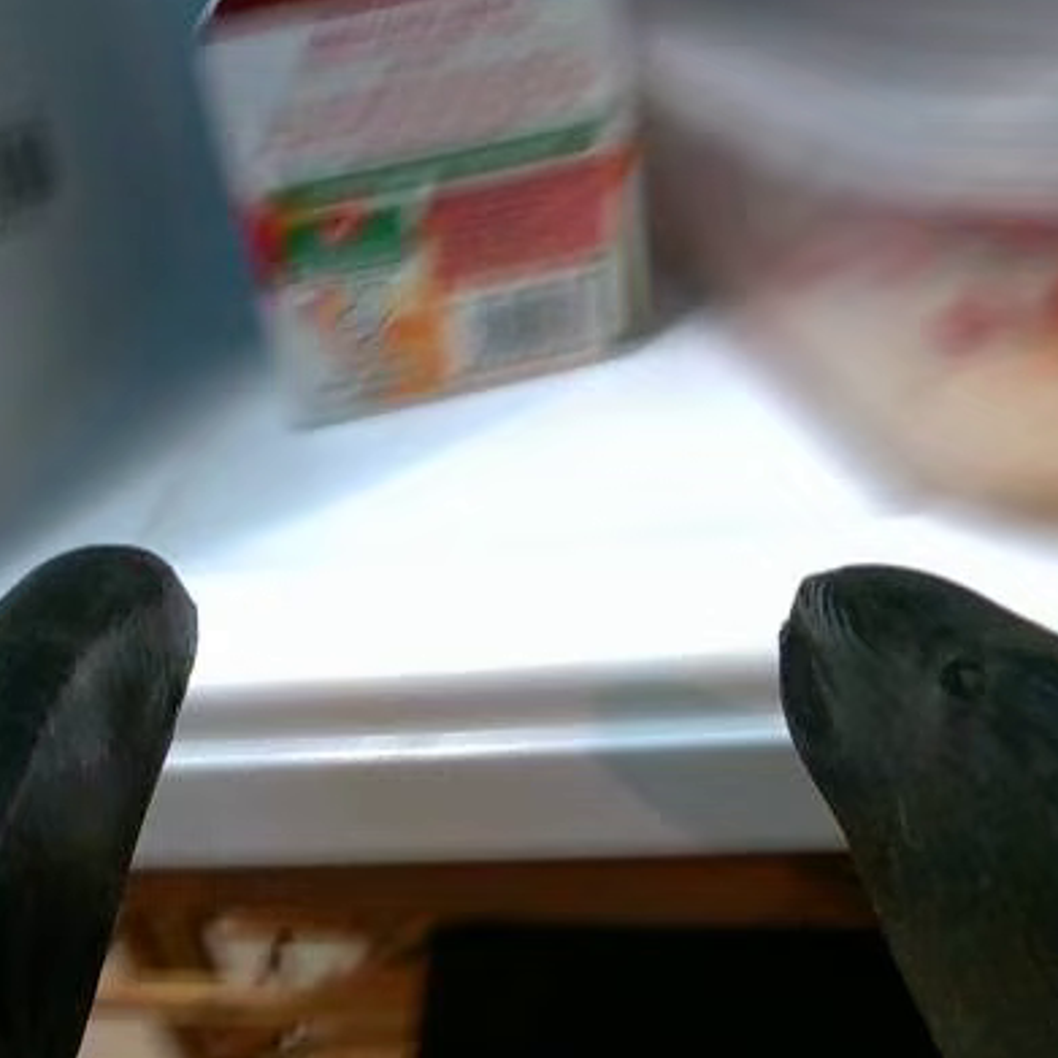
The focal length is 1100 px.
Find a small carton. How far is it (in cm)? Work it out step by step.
Location: (420, 63)
Edge pixels: (224, 156), (633, 117)
Size in pixels = sqrt((633 - 224)**2 + (156 - 117)**2) = 411 px
True size ~ 6.9 cm
Distance from the camera = focal length * true size / size in pixels = 1100 * 6.9 / 411 = 18.5 cm
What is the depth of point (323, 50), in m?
0.178
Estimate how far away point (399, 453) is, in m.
0.201
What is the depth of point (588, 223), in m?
0.194
